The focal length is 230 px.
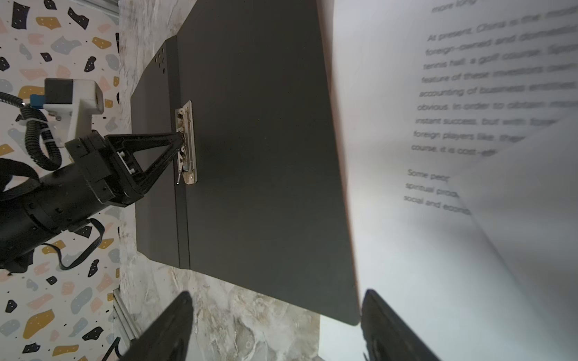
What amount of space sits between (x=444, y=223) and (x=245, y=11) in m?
0.22

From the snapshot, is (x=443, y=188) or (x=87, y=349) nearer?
(x=443, y=188)

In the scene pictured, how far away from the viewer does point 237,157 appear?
8.82 inches

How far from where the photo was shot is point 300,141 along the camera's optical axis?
0.560ft

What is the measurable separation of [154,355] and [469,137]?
143mm

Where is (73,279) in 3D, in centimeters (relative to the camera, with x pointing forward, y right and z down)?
(57.7, -55.1, 23.5)

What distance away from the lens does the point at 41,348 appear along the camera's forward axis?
54.8 centimetres

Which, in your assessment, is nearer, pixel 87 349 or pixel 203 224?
pixel 203 224

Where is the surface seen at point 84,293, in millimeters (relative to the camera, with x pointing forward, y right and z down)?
(596, -538, 277)

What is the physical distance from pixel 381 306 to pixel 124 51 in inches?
26.64

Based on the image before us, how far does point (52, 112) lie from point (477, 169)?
36.5 cm

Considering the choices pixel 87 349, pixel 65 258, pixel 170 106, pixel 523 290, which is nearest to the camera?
pixel 523 290

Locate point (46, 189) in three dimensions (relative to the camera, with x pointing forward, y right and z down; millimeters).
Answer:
(216, -238, 8)

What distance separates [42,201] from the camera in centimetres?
21.3

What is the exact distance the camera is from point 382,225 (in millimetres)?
137

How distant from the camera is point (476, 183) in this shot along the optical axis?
0.11 m

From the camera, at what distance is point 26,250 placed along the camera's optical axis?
21.8 centimetres

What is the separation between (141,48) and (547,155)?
560mm

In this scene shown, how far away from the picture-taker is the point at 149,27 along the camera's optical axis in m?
0.39

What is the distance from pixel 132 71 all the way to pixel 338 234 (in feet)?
1.80

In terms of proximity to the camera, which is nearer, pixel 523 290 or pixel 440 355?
pixel 523 290

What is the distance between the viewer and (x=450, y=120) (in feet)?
0.37

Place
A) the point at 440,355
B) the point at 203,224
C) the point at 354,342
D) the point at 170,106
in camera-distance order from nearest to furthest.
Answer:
1. the point at 440,355
2. the point at 354,342
3. the point at 203,224
4. the point at 170,106
